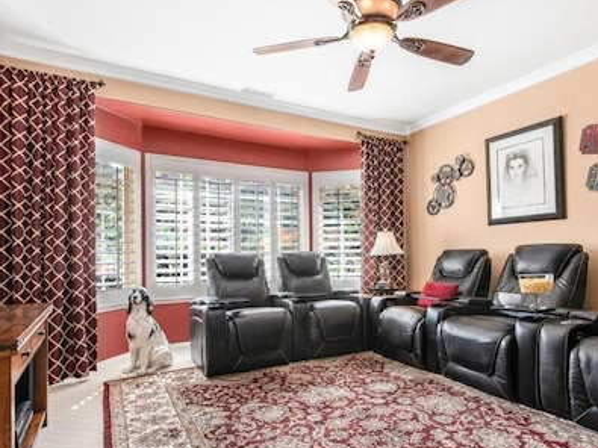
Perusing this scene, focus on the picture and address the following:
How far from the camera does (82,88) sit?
3.59m

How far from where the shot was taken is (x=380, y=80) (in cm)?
384

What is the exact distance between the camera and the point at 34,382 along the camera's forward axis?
99.4 inches

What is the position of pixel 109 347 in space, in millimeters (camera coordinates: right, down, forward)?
(-1784, 1194, 3955)

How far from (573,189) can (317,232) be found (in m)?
2.97

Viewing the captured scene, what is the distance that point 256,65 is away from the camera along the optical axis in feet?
11.9

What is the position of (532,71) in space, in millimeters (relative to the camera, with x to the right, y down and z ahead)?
(2128, -1374, 3512)

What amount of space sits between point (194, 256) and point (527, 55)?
3821 mm

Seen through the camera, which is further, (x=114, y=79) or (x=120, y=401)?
(x=114, y=79)

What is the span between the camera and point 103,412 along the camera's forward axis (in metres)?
2.64

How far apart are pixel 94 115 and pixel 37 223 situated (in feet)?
3.54

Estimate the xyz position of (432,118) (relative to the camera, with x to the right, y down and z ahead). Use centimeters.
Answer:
(164, -127, 478)

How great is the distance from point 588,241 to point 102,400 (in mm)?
3906

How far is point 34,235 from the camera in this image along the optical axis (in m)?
3.26

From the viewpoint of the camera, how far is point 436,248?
464 centimetres

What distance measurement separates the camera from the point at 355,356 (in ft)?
12.4

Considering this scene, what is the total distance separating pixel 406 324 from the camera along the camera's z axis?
132 inches

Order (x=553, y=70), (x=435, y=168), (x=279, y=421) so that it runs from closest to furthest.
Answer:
(x=279, y=421) → (x=553, y=70) → (x=435, y=168)

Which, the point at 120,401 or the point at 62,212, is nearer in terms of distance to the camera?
the point at 120,401

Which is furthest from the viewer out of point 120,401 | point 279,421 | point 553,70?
point 553,70

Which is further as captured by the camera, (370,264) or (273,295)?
(370,264)

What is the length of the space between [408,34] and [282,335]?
263 centimetres

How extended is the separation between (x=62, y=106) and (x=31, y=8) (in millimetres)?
757
